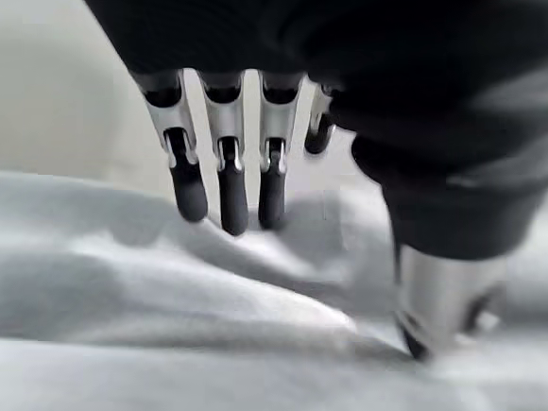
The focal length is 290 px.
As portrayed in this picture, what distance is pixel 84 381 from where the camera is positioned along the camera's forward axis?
0.302 ft

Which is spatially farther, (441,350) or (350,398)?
(441,350)

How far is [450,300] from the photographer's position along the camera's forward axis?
9.5 centimetres

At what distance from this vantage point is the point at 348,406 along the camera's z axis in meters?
0.09

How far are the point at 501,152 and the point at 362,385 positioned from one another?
0.08 metres

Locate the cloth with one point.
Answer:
(150,337)

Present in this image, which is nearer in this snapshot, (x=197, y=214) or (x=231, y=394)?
(x=231, y=394)

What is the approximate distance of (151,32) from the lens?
0.07 metres

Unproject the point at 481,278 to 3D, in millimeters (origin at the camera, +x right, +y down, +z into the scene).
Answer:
(61, 22, 87)

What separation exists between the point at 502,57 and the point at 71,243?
0.503 ft

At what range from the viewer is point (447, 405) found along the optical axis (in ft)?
0.33

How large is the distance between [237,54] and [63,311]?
114 millimetres

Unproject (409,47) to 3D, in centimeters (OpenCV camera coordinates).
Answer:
(2.2, -2.5, 4.9)

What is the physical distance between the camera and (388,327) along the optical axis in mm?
122

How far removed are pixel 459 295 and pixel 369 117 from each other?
68 millimetres

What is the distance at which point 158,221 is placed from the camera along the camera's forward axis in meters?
0.14

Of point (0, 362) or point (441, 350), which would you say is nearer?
point (0, 362)

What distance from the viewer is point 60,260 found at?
0.407 ft
